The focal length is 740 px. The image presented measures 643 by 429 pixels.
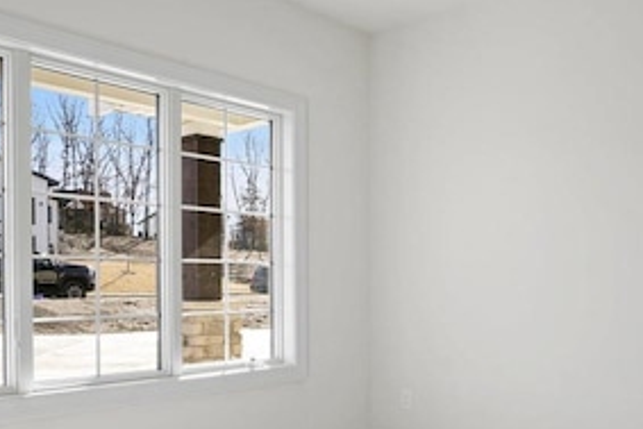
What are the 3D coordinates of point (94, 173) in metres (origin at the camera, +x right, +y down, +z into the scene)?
(-1.04, -0.17, 3.75)

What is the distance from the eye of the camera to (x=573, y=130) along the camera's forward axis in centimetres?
380

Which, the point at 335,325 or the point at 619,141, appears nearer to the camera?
the point at 619,141

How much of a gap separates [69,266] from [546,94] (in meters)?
2.53

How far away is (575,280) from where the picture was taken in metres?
3.72

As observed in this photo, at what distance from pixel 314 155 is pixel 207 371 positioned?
141cm

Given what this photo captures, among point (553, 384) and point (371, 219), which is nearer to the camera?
point (553, 384)

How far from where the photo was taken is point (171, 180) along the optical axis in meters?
3.94

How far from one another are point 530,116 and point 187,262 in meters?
1.99

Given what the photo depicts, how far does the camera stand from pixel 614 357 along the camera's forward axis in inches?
139

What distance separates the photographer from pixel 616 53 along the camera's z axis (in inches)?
144

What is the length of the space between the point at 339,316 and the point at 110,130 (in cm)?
169

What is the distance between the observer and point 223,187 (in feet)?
13.9

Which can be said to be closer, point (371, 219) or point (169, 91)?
point (169, 91)

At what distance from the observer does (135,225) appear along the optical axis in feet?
12.6

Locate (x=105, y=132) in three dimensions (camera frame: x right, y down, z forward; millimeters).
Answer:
(-997, -371, 3814)

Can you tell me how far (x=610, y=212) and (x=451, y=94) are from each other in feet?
4.17

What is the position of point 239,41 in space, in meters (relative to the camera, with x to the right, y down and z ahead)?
(-0.41, -0.90, 4.19)

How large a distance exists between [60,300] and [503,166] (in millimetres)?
2353

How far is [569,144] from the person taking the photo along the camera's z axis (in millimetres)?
3814

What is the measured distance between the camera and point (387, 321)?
15.3ft
